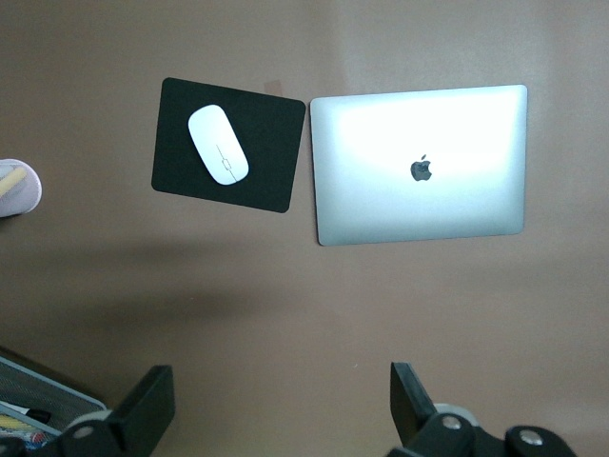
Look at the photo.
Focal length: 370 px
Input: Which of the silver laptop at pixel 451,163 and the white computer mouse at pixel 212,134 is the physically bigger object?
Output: the silver laptop
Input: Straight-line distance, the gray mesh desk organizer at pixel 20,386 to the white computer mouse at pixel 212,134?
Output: 488mm
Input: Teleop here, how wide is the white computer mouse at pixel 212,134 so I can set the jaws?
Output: 56mm
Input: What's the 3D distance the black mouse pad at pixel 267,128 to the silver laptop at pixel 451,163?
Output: 268mm
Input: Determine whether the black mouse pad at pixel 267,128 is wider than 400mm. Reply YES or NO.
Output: NO
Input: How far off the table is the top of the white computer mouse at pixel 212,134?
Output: 24mm
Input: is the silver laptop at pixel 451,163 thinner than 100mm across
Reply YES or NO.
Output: NO
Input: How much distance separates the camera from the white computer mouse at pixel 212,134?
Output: 508mm
